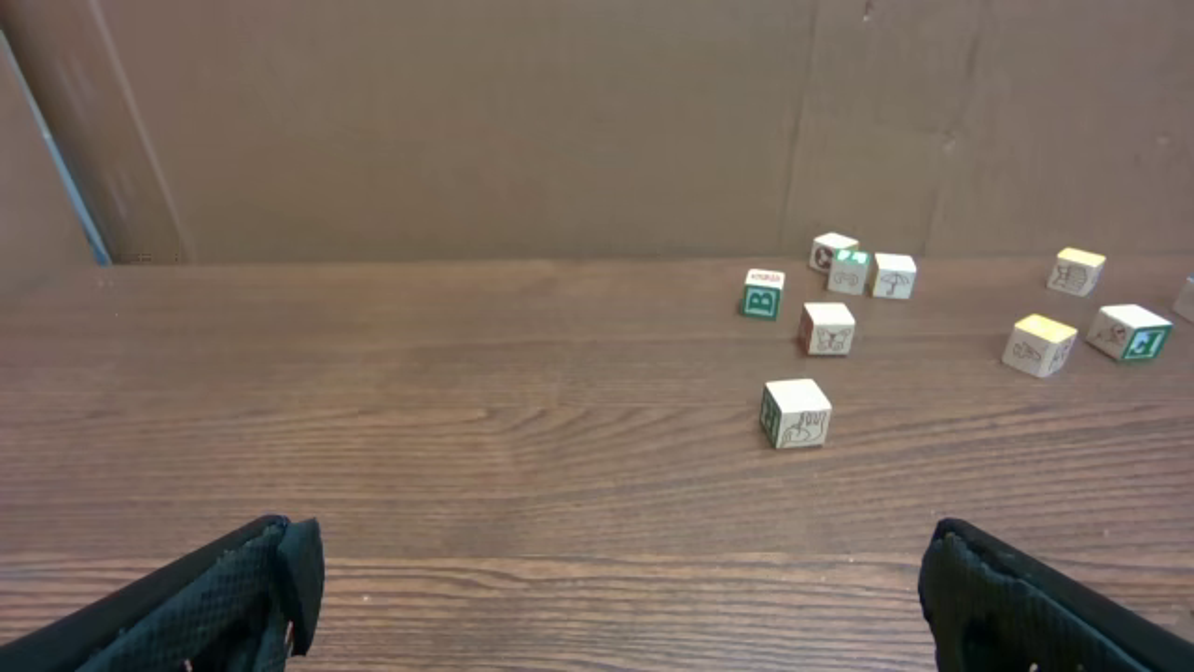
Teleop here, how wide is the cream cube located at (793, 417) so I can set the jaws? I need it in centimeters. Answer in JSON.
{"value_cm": 3.8}
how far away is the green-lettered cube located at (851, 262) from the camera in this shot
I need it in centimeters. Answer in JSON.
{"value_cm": 53.0}
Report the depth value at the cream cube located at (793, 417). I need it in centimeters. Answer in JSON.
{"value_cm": 34.8}
